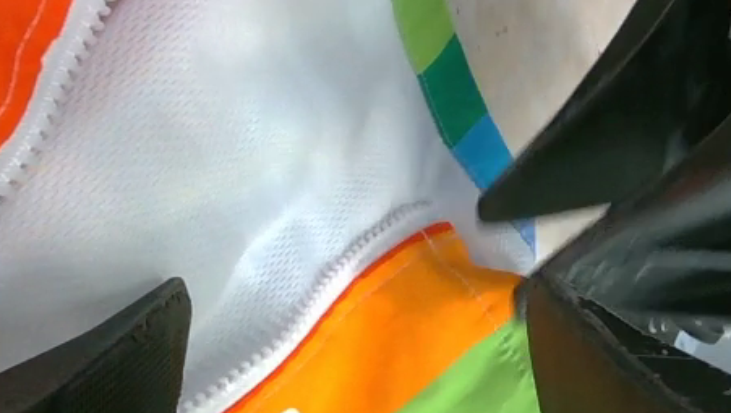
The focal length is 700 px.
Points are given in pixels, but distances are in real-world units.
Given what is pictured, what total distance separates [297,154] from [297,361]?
2.27 inches

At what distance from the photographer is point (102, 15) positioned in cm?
13.7

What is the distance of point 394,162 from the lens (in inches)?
8.77

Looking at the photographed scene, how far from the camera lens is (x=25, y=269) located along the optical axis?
5.26 inches

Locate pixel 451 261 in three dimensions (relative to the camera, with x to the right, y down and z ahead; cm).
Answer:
(2.8, 1.8, 23.0)

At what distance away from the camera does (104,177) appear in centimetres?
14.2

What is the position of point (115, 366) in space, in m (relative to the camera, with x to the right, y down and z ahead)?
(-0.036, 0.023, 0.101)

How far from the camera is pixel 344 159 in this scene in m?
0.205

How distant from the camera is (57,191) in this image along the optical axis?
0.443 ft

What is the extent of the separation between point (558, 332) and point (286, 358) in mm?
90

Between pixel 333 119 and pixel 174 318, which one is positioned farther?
pixel 333 119

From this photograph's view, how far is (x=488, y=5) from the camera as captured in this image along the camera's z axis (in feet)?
0.838

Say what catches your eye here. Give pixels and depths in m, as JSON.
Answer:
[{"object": "white zipper teeth", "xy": [54, 104], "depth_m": 0.133}]

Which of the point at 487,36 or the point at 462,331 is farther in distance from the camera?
the point at 487,36

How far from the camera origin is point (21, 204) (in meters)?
0.130

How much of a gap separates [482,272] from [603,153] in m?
0.054

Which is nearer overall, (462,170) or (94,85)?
(94,85)
